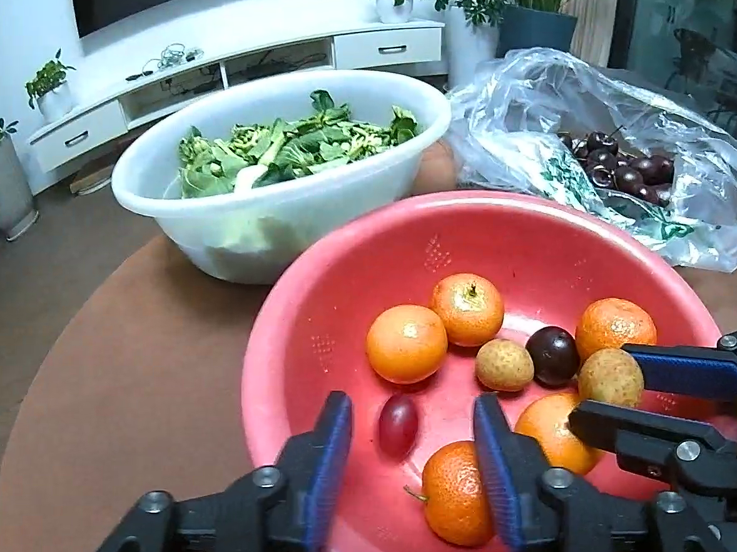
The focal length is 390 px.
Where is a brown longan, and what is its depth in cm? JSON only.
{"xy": [610, 378], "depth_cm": 14.2}
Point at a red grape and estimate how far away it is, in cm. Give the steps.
Pixel: (398, 425)
Opposite edges: (377, 425), (418, 430)
Apparent span = √((418 − 377)² + (430 − 425)²) = 41 px
Physical span ≈ 1.9 cm
Depth = focal length × physical span ÷ apparent span = 390 × 1.9 ÷ 41 = 18.1 cm
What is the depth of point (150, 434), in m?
0.18
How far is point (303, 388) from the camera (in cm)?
15.2
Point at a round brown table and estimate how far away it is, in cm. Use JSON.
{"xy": [129, 356], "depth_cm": 21.8}
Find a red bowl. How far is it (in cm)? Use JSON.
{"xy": [485, 244], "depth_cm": 22.2}
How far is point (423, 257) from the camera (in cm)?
21.7
